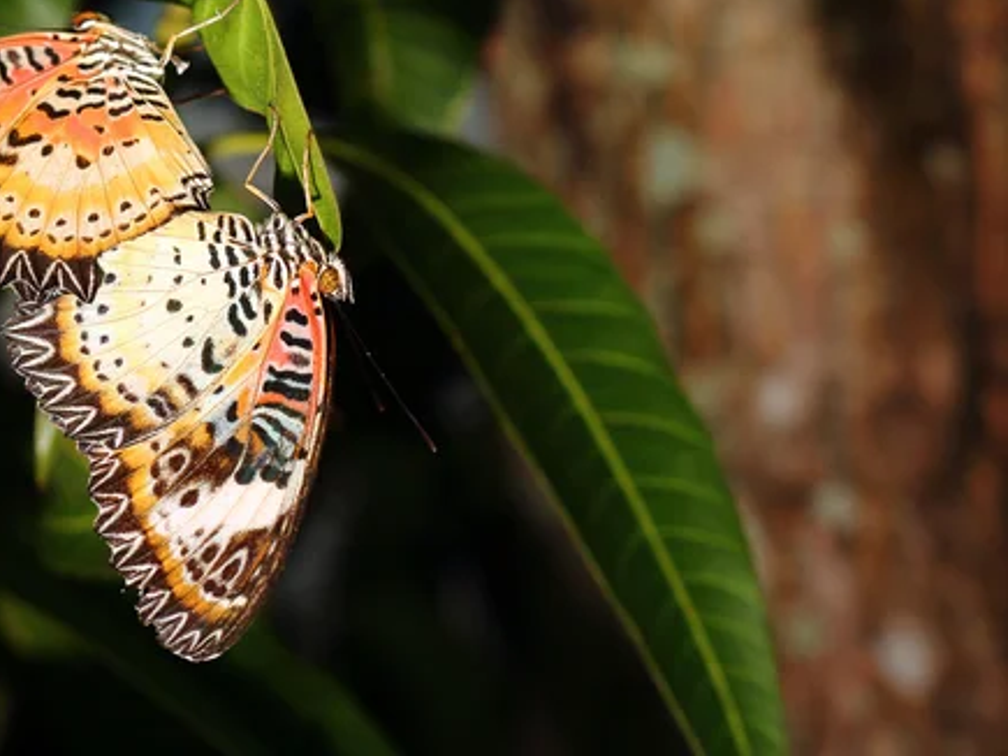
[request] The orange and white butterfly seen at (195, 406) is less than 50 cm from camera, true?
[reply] Yes.
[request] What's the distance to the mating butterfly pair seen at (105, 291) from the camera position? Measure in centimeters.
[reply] 24.0 cm.
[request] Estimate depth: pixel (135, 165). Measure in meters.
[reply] 0.238 m.
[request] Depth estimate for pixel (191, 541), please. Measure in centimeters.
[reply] 24.6 cm.
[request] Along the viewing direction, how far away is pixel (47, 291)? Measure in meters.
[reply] 0.235 m.
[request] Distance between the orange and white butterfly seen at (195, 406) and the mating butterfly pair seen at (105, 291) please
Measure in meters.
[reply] 0.016 m.
